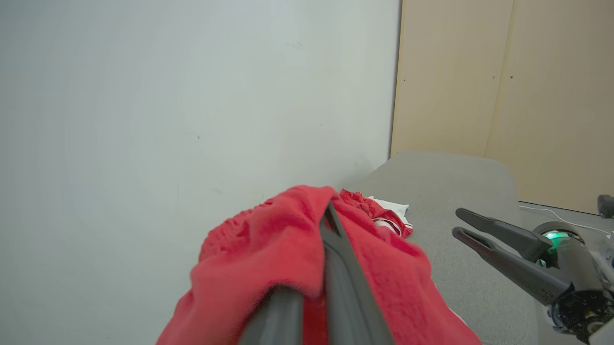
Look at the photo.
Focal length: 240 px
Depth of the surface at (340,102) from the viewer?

1.029 m

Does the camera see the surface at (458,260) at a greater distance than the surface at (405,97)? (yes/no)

no

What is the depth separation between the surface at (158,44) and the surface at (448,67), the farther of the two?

0.808 m

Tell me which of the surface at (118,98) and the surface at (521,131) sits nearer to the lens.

the surface at (118,98)

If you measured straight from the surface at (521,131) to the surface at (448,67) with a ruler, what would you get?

0.509 m

